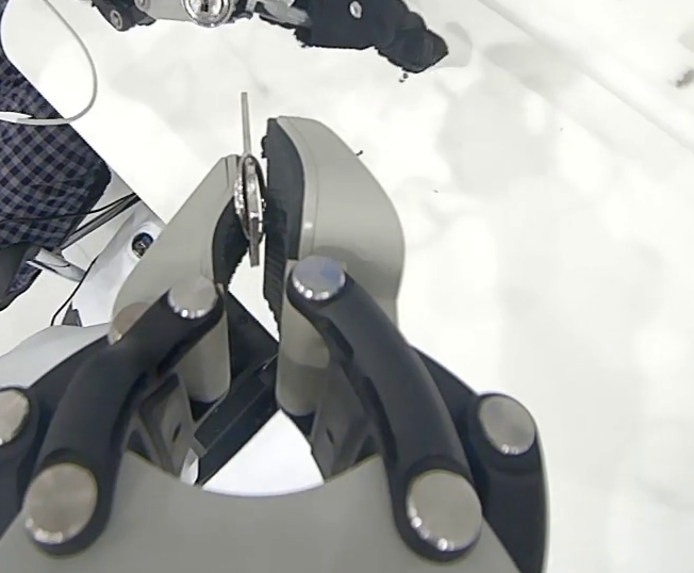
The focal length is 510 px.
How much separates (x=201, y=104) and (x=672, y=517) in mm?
572

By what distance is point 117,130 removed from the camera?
0.567 m

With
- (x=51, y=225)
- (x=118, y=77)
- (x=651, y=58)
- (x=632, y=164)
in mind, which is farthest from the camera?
(x=51, y=225)

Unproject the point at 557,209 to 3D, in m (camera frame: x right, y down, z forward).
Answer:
(0.176, -0.065, 0.445)

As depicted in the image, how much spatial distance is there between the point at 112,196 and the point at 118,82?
28.2cm

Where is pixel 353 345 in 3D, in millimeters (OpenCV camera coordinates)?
(1, 8, 81)

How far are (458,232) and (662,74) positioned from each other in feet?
0.657

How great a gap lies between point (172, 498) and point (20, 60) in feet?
2.419

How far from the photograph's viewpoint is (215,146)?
53.1cm

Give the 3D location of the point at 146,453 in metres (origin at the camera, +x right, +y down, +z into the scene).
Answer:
(-0.029, 0.024, 0.077)

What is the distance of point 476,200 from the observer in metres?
0.464

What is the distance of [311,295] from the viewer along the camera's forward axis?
3.43 inches

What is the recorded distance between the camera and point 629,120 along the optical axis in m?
0.405

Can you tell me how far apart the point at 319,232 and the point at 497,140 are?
1.264 ft

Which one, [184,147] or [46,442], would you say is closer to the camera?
[46,442]

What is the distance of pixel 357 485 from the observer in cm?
7.1

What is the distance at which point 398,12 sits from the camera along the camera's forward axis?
22.3 centimetres

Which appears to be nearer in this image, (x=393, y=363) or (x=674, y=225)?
(x=393, y=363)

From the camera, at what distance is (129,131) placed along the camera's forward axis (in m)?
0.563

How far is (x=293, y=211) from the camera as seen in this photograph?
0.335 feet

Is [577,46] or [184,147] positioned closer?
[577,46]

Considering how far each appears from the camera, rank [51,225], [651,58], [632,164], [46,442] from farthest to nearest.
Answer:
[51,225]
[632,164]
[651,58]
[46,442]

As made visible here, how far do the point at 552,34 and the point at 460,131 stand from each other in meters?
0.109
